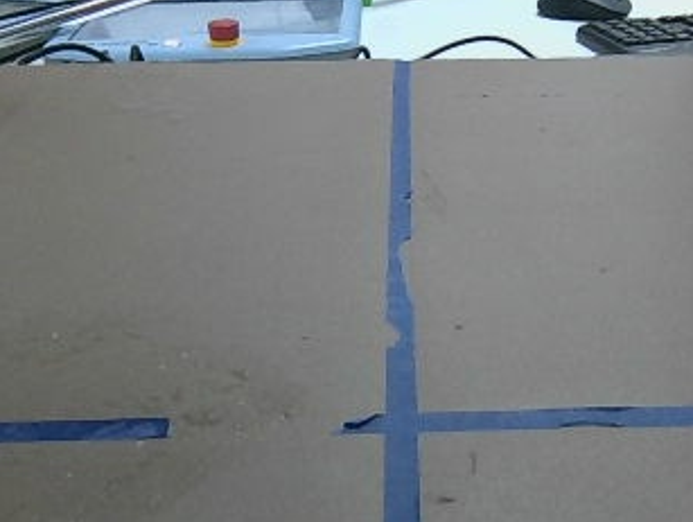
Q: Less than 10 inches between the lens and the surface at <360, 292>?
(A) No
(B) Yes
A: (A)
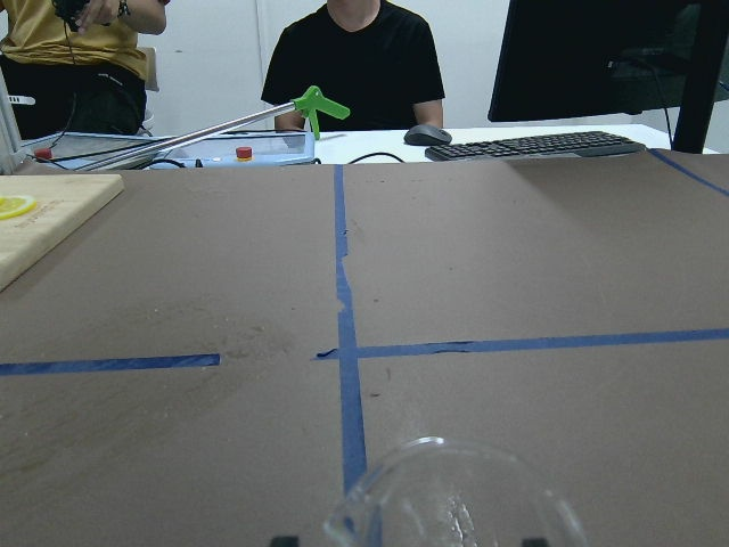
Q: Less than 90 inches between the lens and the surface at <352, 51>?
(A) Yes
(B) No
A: (A)
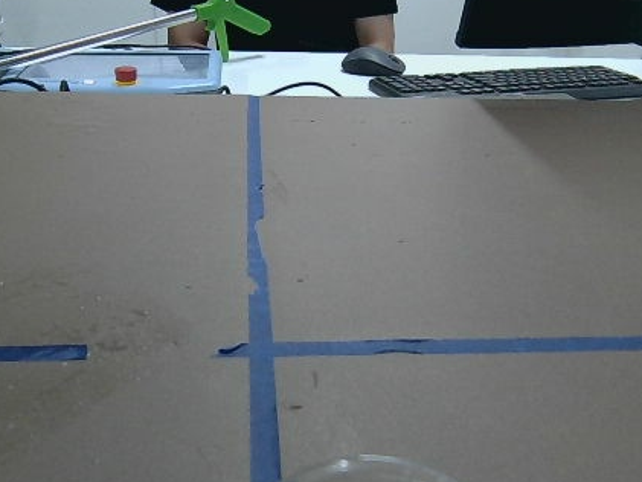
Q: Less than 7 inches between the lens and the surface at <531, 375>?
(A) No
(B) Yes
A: (A)
